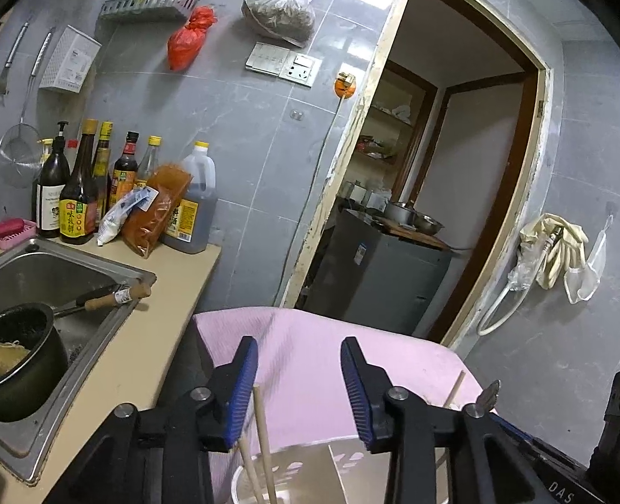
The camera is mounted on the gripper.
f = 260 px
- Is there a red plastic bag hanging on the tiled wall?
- Yes, a red plastic bag is hanging on the wall.
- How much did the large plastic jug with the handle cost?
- The photo can't show what the jug cost, so I can't tell.
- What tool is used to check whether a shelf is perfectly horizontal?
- A spirit level
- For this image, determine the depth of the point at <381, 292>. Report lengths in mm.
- 1221 mm
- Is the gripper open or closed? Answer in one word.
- Open
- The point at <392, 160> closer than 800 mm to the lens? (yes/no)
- No
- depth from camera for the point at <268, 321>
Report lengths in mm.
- 396 mm
